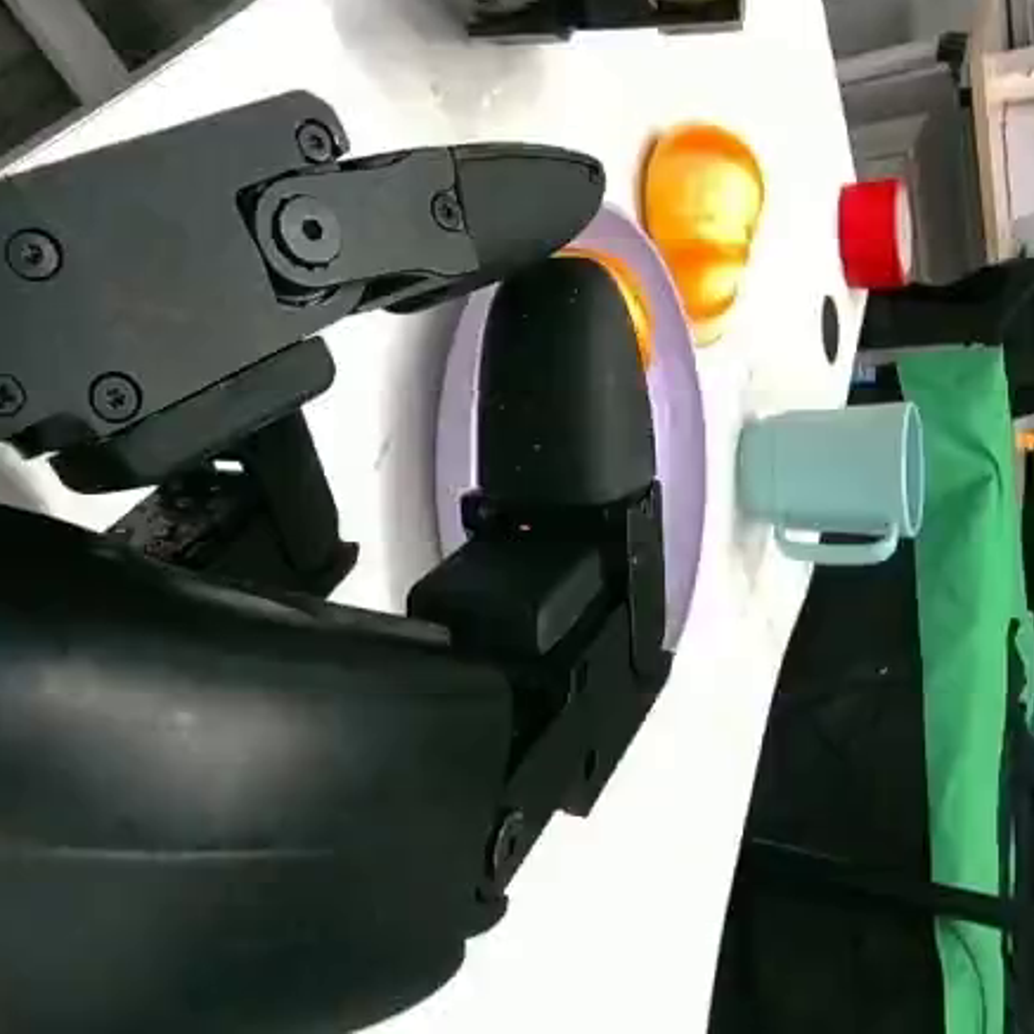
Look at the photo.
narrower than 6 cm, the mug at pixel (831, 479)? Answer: nope
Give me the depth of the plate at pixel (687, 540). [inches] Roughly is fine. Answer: 16 in
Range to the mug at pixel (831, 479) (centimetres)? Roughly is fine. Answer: 52 cm
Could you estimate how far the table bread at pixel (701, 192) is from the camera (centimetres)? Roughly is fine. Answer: 42 cm
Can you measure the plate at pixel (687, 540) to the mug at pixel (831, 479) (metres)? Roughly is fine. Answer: 0.15 m
